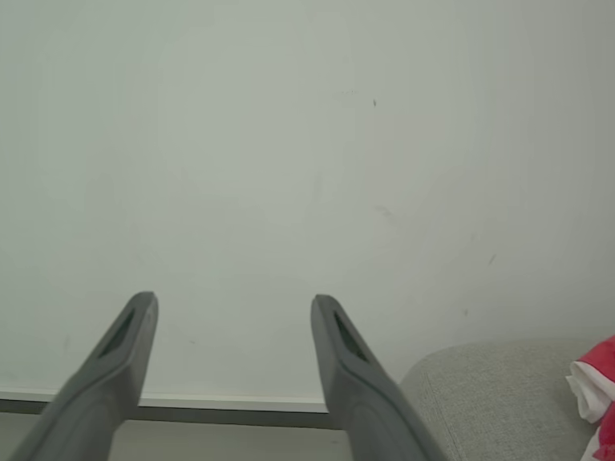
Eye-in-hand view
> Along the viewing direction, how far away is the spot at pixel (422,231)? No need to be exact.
The depth is 644 mm.
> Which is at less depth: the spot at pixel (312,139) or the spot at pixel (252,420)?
The spot at pixel (312,139), by the look of it.
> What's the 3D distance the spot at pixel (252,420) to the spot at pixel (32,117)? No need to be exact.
roughly 695 mm
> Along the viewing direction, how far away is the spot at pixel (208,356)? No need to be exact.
716 mm.
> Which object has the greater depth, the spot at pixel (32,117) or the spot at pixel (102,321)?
The spot at pixel (102,321) is deeper.
